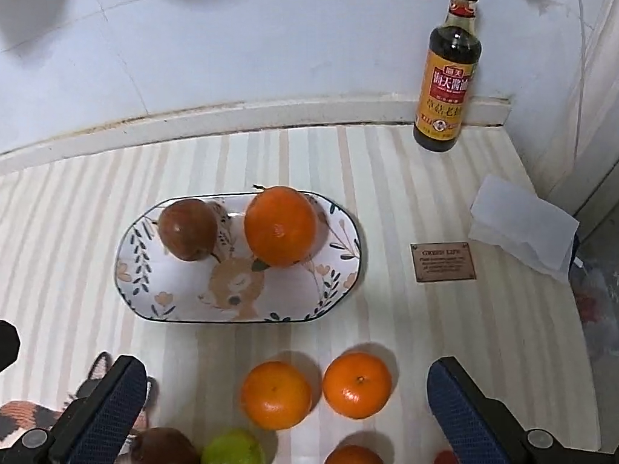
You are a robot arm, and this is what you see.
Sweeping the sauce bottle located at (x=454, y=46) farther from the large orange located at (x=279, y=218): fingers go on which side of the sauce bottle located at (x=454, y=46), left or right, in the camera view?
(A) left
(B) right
(A)
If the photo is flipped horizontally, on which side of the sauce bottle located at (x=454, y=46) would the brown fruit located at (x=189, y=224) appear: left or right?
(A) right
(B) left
(A)
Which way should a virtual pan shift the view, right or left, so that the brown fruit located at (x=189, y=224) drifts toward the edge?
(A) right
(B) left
(A)
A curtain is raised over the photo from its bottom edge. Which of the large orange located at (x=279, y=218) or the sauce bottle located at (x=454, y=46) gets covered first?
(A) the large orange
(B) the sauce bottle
(A)
